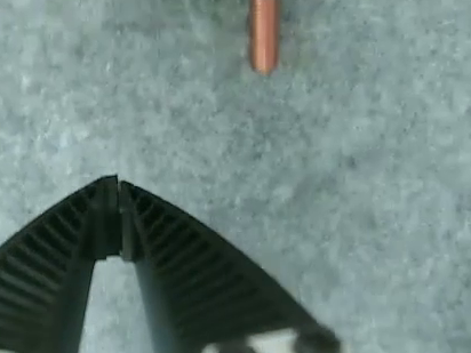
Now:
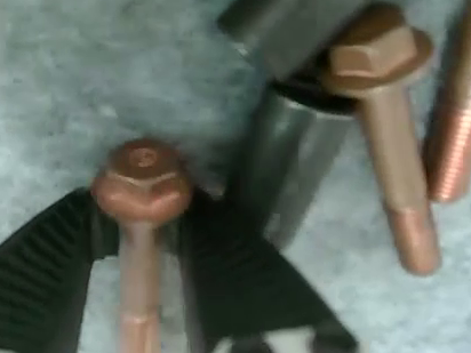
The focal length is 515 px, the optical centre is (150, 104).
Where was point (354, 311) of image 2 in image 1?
[396, 39]
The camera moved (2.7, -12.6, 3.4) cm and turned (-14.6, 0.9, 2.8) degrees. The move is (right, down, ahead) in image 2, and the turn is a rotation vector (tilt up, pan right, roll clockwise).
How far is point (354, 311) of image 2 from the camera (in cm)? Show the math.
Match in image 1: (396, 39)
Lens distortion: small
Corrected for the turn = (396, 39) rotated by (14.6, -0.9, -2.8) degrees = (396, -114)
Parallax in y = -114 - 311 = -425 px
Pixels from centre = -114 - 104 = -218 px
Depth = (focal length × move down - pixels from centre × move ahead) / parallax = (515 × (-12.6) - (-218) × 3.4) / (-425) = (-6489 - (-741.2)) / (-425) = -5747.8 / (-425) = 13.5 cm
